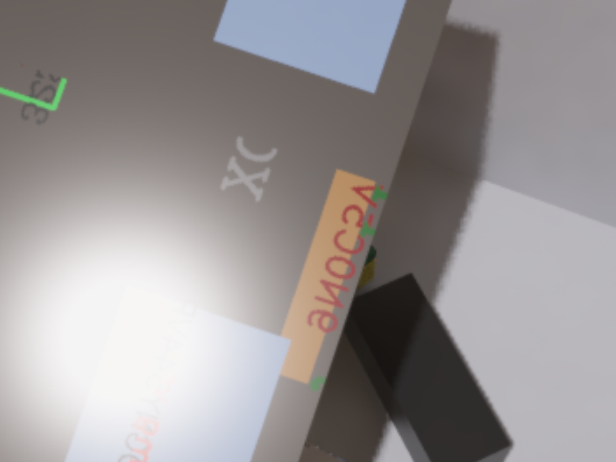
Prompt: Please compute the straight-line distance between the spot at (326,408) and the block located at (424,385).
Response: 0.060 meters.

Prompt: The block located at (424,385) or the spot at (139,392), which one's closer?
Response: The spot at (139,392).

Prompt: What depth would a depth sensor at the camera report for the box located at (63,231)?
Response: 0.391 meters.

Prompt: From where the camera sits, does the spot at (326,408) lie nearer than the spot at (184,177)? Reply YES or NO.
Response: NO.

Prompt: what depth is the spot at (9,186) at
Response: 0.393 meters.

Prompt: Is the spot at (174,114) more in the foreground than the spot at (557,203)? Reply YES or NO.
Response: YES.

Prompt: how far away is the spot at (503,168) from the camera in this shot
Response: 0.648 meters.

Prompt: Estimate the true distance between the box located at (63,231) and the spot at (139,392).
Response: 0.059 meters.

